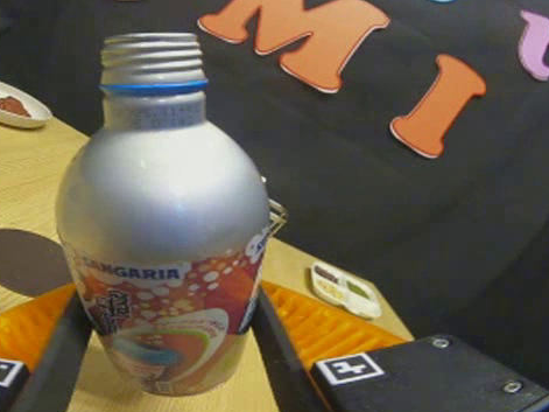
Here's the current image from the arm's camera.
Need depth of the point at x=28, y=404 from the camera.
6.6 cm

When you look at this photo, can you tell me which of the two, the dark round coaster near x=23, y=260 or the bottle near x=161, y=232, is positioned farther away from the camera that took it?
the dark round coaster

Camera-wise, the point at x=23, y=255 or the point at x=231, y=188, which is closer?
the point at x=231, y=188

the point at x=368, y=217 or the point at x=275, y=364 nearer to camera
the point at x=275, y=364

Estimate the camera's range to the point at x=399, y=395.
7.8 cm

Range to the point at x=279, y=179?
90.6 cm

